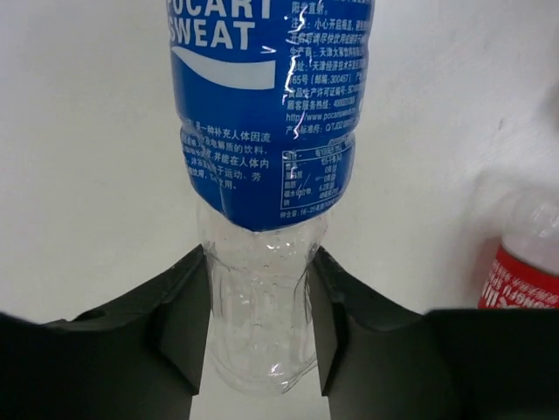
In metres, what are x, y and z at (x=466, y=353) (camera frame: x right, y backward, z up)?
(0.021, -0.038, -0.015)

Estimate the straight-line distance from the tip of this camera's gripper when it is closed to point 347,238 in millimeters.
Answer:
144

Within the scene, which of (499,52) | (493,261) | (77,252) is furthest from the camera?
(77,252)

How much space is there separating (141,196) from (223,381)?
0.661 ft

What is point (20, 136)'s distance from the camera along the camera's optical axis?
30.9 centimetres

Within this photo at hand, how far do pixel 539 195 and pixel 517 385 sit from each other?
0.272m

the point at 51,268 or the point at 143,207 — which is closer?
the point at 143,207

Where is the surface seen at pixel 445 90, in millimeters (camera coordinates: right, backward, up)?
(115, -237, 87)

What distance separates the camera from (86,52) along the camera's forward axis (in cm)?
27.6

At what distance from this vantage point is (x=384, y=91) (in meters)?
0.244

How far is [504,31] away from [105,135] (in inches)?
12.27

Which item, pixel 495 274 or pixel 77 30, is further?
pixel 77 30

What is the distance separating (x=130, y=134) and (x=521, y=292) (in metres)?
0.318

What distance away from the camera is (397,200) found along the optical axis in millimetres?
264

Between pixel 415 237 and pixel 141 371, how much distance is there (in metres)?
0.243

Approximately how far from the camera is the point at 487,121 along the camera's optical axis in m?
0.237

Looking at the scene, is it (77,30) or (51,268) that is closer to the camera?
(77,30)

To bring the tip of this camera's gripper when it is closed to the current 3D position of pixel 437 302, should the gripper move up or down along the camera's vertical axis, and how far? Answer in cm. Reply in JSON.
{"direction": "down", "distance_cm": 5.6}

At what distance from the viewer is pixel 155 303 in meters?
0.083

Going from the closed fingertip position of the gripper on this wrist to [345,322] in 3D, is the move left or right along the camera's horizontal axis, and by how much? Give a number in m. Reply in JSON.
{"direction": "right", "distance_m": 0.022}

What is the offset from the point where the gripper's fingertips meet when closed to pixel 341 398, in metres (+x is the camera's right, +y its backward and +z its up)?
(0.022, 0.059, -0.033)

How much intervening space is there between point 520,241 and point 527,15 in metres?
0.152

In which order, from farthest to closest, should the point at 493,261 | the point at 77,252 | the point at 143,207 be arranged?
the point at 77,252 → the point at 143,207 → the point at 493,261

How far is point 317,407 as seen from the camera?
1.099 ft

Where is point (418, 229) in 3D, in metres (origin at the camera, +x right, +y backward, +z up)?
(0.108, -0.268, -0.012)

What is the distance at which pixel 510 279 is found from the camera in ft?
0.753

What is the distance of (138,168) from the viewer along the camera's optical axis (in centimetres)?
29.7
